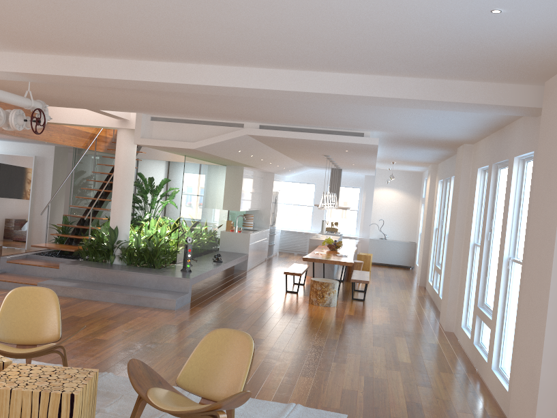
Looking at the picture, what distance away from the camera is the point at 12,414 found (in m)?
3.42

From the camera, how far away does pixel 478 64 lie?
427cm

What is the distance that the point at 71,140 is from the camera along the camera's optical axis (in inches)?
441

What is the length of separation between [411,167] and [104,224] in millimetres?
8016

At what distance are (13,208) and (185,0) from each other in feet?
37.5

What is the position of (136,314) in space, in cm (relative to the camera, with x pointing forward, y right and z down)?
(798, -188, 139)

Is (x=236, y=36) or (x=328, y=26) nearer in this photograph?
(x=328, y=26)

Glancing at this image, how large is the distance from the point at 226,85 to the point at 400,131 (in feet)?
11.0

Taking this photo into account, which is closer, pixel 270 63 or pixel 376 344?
pixel 270 63

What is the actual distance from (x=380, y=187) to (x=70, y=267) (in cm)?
1020

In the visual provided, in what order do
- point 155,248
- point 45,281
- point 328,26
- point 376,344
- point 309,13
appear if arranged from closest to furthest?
point 309,13, point 328,26, point 376,344, point 45,281, point 155,248

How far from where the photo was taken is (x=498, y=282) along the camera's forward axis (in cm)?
610

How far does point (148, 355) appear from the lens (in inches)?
241

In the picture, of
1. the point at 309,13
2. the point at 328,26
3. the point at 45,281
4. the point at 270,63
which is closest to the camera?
the point at 309,13

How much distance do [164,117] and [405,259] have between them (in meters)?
10.0

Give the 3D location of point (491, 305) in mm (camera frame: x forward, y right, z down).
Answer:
(6712, 2371, 1072)

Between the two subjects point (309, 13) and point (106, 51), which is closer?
point (309, 13)

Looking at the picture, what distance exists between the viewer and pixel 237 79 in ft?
16.9

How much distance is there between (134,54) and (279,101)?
175cm

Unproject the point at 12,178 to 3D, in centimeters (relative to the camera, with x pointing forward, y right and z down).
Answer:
(1349, -591, -68)

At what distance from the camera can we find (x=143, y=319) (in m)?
7.71

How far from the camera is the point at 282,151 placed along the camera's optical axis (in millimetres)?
11098

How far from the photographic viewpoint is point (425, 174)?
16.3 m
